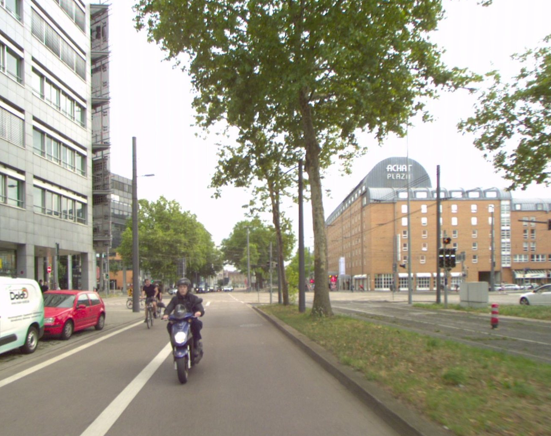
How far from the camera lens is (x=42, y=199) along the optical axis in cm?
2115

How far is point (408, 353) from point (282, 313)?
10725mm

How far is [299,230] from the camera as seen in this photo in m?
18.3

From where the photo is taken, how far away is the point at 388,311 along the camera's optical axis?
73.9ft

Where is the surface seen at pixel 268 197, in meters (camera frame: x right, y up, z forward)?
(-0.66, 1.11, 24.33)

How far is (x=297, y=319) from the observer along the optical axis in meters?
14.1

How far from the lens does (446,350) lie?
30.0 feet

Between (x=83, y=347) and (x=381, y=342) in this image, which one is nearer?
(x=381, y=342)

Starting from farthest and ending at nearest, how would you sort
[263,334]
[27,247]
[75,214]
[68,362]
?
[75,214] > [27,247] > [263,334] > [68,362]

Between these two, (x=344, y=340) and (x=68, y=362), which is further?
(x=344, y=340)

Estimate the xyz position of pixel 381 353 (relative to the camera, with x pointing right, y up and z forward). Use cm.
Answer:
(203, -267, 760)

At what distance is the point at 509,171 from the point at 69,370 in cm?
2139

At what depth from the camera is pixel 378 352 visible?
7809 mm

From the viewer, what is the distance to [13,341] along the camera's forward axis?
732 cm

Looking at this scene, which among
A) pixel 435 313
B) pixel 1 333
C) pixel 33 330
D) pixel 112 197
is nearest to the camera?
pixel 1 333

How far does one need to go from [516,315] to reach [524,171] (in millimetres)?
6892

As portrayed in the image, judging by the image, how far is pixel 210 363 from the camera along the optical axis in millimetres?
7566

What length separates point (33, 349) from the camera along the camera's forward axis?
324 inches

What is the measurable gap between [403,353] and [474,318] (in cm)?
1230

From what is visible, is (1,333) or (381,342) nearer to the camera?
(1,333)

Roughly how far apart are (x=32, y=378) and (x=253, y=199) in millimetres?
20089

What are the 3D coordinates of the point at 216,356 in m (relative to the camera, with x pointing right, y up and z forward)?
(-1.37, -3.15, 8.40)

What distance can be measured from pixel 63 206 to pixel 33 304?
16.2 meters
